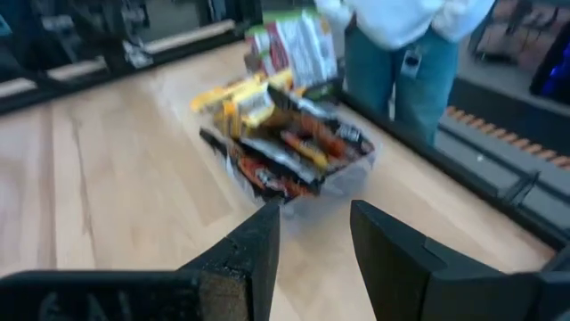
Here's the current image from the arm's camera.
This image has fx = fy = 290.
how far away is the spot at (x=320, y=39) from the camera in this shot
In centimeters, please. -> Approx. 47.7cm.
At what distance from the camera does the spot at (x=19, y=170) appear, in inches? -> Approx. 20.5in.
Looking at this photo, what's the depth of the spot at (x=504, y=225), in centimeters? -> Approx. 36.5cm.
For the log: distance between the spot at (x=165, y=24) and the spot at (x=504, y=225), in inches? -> Approx. 146.3in.
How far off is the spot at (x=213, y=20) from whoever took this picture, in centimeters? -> Approx. 273.6cm.
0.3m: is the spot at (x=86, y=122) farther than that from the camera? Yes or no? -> Yes.
